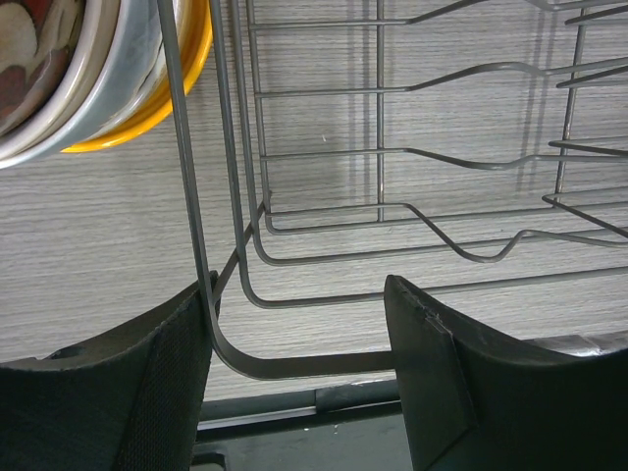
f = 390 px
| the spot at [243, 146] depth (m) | 0.21 |
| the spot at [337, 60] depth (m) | 0.21 |
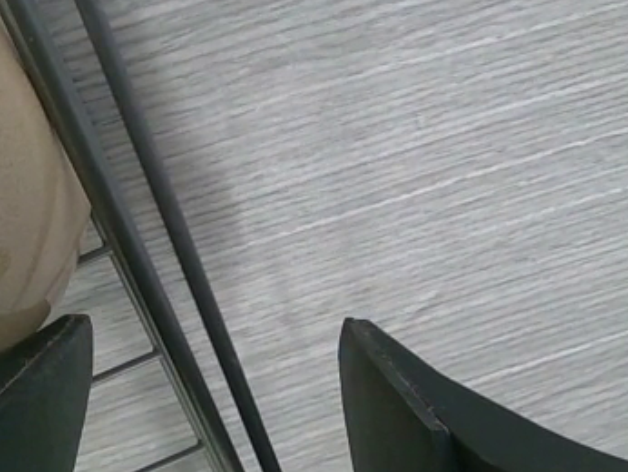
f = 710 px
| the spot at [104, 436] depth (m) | 0.20 |
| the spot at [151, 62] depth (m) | 0.17 |
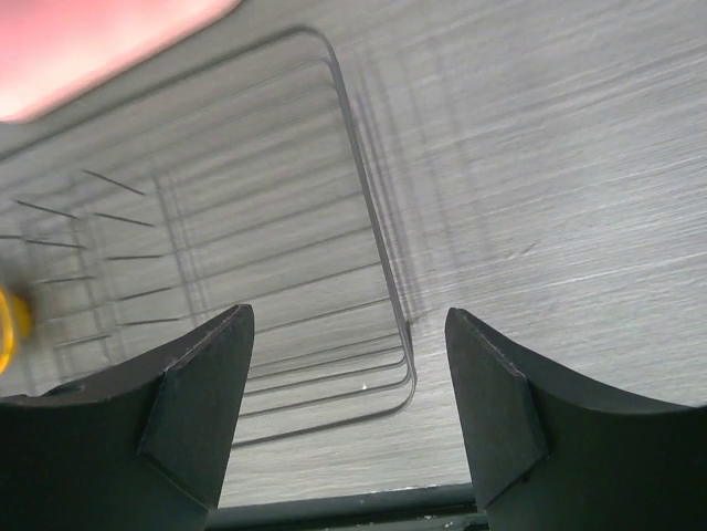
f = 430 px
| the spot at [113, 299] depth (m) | 0.45 |
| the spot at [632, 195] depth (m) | 0.33 |
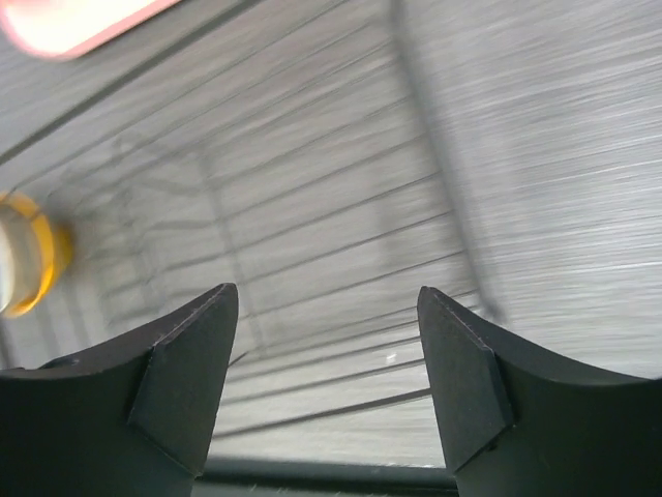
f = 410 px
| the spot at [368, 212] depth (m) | 0.34 |
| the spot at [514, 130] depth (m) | 0.30 |
